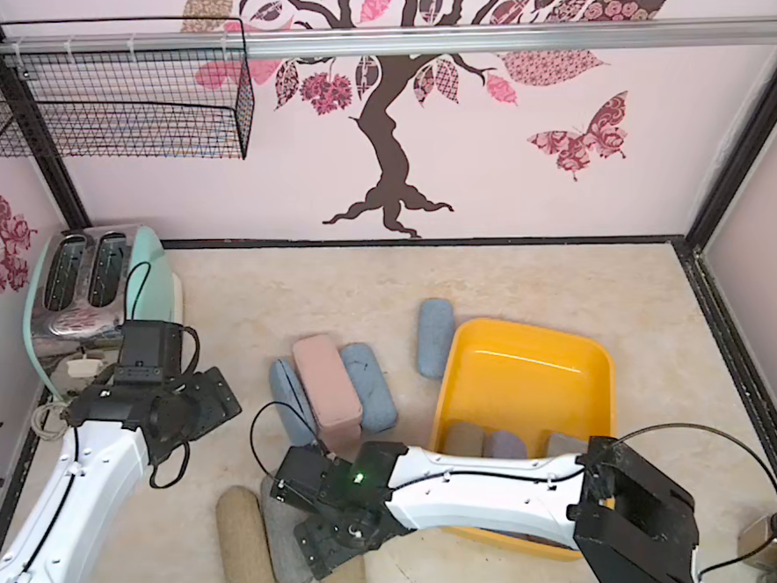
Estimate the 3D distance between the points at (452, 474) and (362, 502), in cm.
9.2
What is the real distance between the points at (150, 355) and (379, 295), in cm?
56.7
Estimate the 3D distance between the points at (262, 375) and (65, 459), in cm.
52.4
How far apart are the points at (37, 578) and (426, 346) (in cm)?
70.5
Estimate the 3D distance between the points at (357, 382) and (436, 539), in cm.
25.9
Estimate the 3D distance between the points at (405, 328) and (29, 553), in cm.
73.9
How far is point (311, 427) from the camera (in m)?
0.917
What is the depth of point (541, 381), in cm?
105.1
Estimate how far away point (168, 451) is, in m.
0.750
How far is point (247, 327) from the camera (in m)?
1.117
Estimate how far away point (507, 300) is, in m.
1.149
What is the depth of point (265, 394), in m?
1.023
